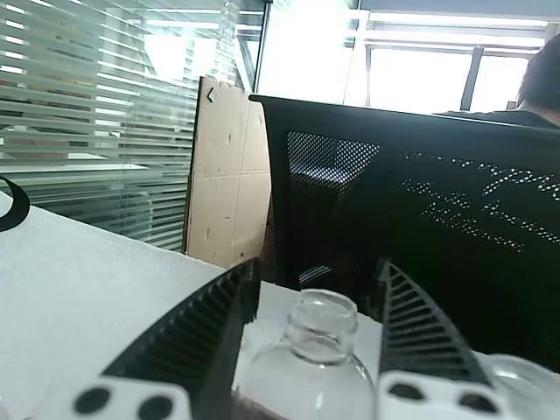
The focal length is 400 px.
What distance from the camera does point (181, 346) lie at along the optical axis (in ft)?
0.297

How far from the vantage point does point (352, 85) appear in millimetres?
2408

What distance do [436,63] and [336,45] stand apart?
57.9cm

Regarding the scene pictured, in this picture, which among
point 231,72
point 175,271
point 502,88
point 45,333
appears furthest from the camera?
point 502,88

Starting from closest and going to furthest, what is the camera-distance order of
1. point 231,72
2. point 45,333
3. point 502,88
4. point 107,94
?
point 45,333 → point 107,94 → point 231,72 → point 502,88

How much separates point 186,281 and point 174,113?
916mm

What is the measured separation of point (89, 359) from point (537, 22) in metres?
2.510

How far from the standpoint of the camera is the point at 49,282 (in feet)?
1.194

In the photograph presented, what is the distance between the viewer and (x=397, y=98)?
7.742ft

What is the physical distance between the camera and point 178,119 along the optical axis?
4.025 ft

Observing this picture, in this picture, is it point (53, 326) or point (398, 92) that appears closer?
point (53, 326)

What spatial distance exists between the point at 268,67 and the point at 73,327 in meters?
1.495

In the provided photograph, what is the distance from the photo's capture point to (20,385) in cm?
23.3

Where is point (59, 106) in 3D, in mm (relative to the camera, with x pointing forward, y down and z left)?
(905, -223, 488)

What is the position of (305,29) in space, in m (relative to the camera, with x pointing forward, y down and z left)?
(1.848, -0.814, -0.142)

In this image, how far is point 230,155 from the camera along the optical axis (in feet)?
3.859

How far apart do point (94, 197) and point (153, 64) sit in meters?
0.410

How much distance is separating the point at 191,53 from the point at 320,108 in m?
0.908

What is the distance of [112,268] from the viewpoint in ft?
1.332

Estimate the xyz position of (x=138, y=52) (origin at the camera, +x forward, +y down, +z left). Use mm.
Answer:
(1075, -412, 367)

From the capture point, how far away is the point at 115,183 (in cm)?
104.9

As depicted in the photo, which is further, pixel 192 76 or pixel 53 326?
pixel 192 76

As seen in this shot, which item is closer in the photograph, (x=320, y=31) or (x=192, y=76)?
(x=192, y=76)
